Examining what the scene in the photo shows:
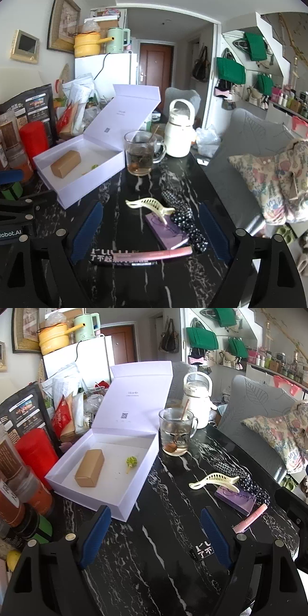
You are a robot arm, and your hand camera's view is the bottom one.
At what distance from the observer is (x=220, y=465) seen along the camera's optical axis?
32.4 cm

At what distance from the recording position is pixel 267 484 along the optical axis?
293mm

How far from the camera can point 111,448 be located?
1.401 ft

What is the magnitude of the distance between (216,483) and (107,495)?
239mm

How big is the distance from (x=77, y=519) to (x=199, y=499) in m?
0.26

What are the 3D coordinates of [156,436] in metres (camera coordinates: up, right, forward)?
(0.063, 0.006, 0.366)

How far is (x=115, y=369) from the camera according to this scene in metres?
0.44

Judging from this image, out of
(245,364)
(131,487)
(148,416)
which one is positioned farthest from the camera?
(245,364)

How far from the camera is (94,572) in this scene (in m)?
0.18

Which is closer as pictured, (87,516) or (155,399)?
(87,516)

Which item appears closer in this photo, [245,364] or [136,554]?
[136,554]

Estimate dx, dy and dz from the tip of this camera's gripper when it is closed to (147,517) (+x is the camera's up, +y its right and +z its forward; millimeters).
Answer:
(-65, -12, 137)

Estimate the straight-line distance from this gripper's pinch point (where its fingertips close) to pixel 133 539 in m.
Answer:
0.15

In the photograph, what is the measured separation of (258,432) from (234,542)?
491 mm

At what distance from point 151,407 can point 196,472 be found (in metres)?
0.22

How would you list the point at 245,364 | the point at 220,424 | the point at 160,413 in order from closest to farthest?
the point at 160,413
the point at 220,424
the point at 245,364

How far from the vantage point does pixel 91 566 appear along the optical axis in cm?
19.1

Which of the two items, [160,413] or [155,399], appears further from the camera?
[155,399]

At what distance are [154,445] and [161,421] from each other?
6.4 cm

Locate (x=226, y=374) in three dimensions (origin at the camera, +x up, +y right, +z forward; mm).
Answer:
(1389, 1133, 1790)

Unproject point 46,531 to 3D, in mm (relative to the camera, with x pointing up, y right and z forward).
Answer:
(-139, -220, 211)

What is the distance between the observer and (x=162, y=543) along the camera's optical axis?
226 mm

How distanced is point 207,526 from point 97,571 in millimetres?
216

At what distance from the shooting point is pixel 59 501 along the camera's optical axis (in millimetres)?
295

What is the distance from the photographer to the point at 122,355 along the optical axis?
9.707 feet

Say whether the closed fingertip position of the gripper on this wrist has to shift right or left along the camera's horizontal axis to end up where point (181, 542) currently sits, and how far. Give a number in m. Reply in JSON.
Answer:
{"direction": "right", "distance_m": 0.048}

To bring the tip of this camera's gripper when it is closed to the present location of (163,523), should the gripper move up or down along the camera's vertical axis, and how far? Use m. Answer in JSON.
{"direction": "down", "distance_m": 0.075}
